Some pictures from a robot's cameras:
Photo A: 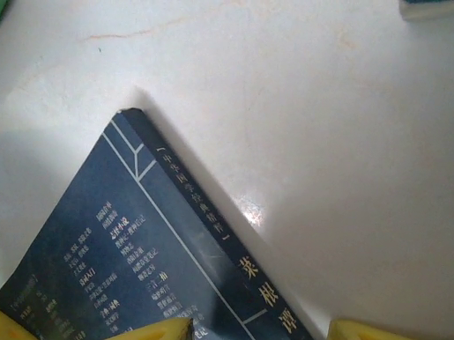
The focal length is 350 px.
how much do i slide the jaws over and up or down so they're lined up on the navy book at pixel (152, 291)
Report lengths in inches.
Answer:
1.3 inches to the left and 0.1 inches up
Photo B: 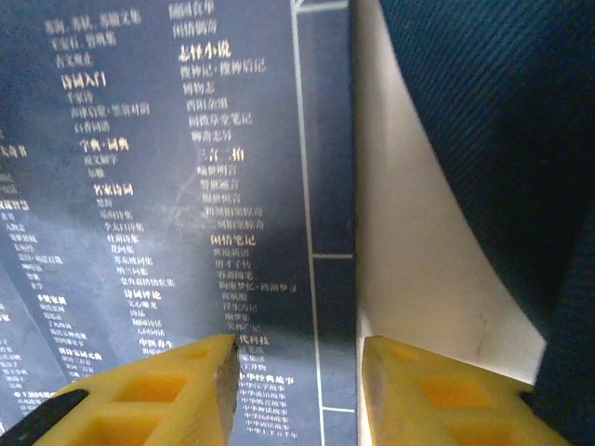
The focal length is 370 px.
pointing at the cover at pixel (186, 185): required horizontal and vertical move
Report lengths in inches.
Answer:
1.0 inches to the left and 1.7 inches up
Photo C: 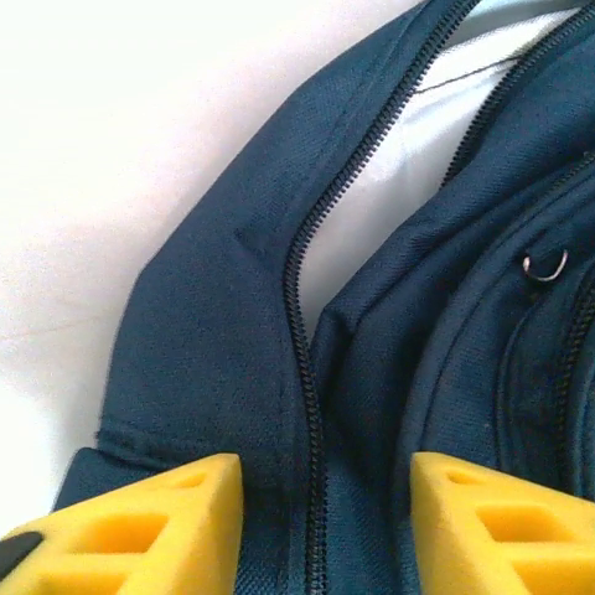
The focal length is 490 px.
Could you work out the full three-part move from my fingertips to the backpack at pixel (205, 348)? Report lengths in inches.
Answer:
1.1 inches to the left, 0.5 inches up and 0.9 inches forward
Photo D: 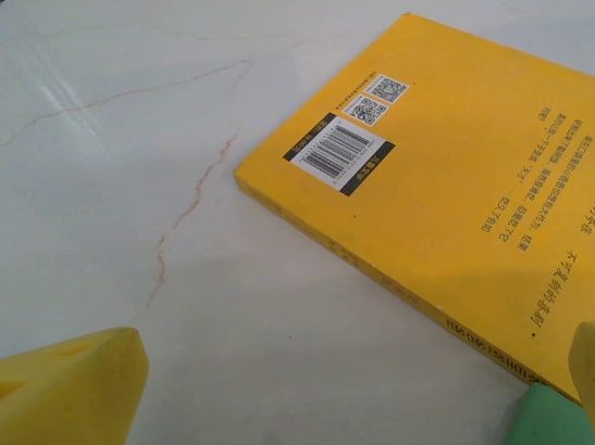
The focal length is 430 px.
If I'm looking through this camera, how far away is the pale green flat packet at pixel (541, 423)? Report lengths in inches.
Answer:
4.7 inches
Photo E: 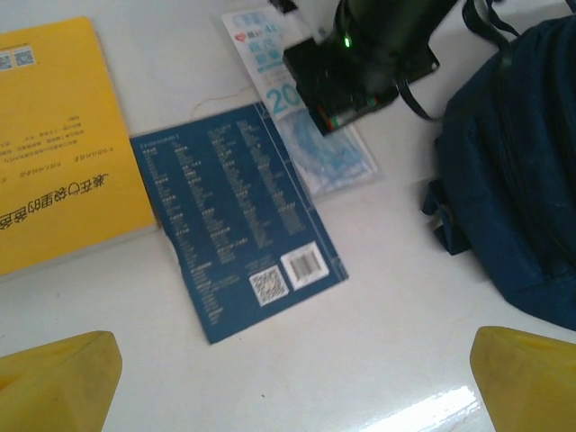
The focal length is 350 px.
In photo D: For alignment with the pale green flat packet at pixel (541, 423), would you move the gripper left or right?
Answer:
right
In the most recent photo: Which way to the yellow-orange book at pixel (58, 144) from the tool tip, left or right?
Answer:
left
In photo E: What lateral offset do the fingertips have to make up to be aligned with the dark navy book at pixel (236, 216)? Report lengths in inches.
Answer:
1.9 inches to the left
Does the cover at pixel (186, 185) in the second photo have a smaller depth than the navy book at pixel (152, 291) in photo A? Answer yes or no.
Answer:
yes
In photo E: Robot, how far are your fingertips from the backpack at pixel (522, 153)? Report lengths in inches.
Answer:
11.0 inches
